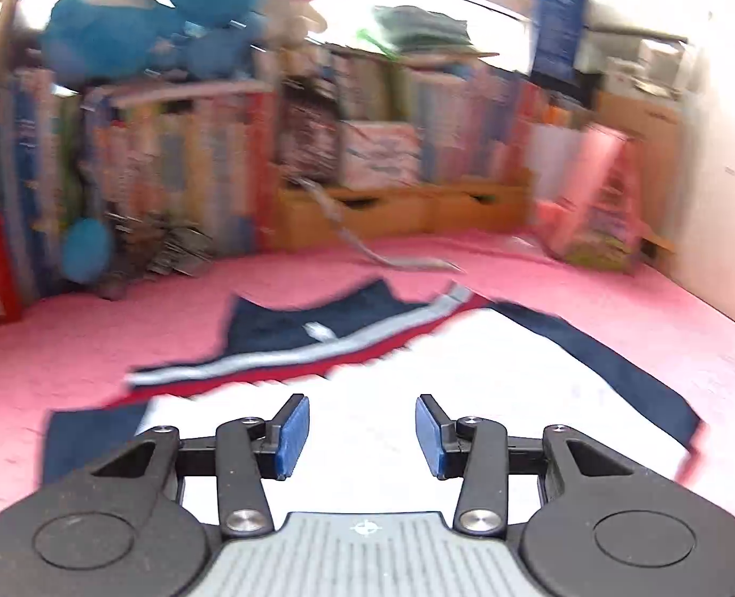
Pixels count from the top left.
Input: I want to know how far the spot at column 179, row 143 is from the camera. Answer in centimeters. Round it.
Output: 45
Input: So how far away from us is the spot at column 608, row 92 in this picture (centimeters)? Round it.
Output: 62
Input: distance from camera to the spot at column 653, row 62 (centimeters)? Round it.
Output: 52
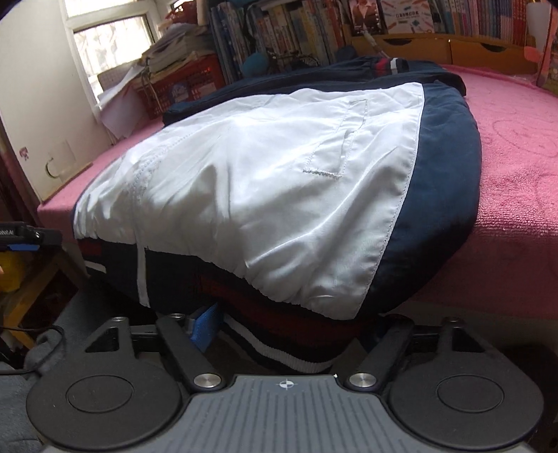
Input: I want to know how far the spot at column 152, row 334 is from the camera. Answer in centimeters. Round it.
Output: 8
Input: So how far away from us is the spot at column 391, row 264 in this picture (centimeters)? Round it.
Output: 10
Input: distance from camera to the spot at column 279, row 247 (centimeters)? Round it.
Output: 11
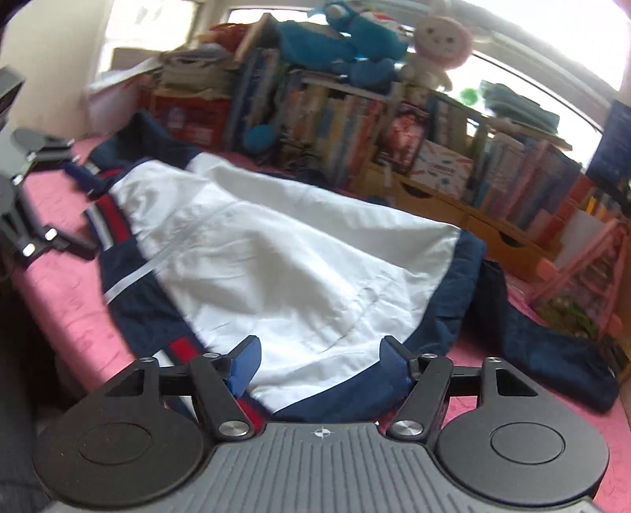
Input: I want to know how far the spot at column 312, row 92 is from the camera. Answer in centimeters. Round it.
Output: 61
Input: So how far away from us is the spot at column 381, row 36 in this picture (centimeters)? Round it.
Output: 49
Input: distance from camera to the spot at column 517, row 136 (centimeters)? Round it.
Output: 50
